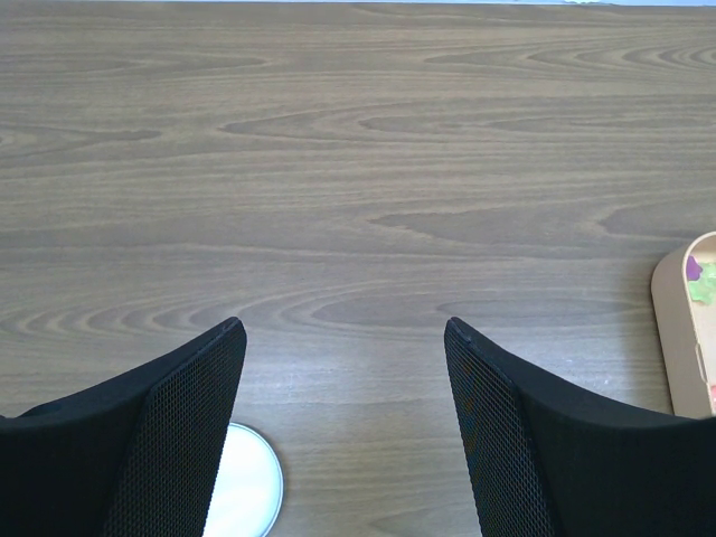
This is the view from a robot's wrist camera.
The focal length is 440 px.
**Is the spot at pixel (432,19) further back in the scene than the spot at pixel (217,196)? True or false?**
true

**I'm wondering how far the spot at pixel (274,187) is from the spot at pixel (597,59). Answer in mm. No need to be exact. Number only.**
327

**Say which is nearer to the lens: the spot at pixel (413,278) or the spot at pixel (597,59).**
spot at pixel (413,278)

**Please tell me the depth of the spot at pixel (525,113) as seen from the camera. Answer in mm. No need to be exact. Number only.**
390

